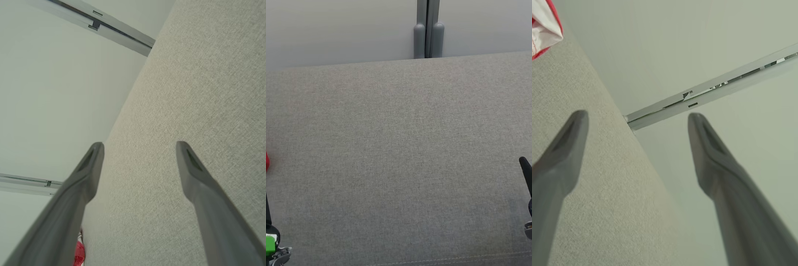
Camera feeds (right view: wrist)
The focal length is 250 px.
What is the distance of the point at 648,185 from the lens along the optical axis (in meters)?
0.509

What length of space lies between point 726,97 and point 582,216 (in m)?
0.735

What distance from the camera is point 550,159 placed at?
0.079 metres

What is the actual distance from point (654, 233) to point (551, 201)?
41.0 centimetres

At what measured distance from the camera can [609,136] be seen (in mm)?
406

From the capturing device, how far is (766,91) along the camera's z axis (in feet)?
2.965

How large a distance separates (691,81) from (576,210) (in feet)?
2.252

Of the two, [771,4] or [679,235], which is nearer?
[679,235]

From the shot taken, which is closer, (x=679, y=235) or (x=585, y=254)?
(x=585, y=254)

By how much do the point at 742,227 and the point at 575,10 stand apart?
0.835m

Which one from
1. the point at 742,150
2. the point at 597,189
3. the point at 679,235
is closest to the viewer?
the point at 597,189

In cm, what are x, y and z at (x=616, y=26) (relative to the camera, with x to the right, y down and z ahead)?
(-15.3, -34.1, 76.4)

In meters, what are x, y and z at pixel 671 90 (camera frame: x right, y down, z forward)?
(0.021, -0.152, 0.892)

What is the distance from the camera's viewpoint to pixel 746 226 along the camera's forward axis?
0.070 meters

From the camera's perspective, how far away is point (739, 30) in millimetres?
790

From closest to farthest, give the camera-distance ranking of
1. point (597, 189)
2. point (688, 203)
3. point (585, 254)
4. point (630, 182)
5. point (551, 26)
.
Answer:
point (551, 26), point (585, 254), point (597, 189), point (630, 182), point (688, 203)

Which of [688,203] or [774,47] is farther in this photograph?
[688,203]

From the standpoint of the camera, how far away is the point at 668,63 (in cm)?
83.7

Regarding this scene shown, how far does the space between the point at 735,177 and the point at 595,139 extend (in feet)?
0.984

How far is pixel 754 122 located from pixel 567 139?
0.947 metres

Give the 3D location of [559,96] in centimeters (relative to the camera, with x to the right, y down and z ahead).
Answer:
(-13.5, -4.7, 30.5)

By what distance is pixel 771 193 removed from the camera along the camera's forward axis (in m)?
1.129

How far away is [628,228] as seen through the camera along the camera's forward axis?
0.367 m
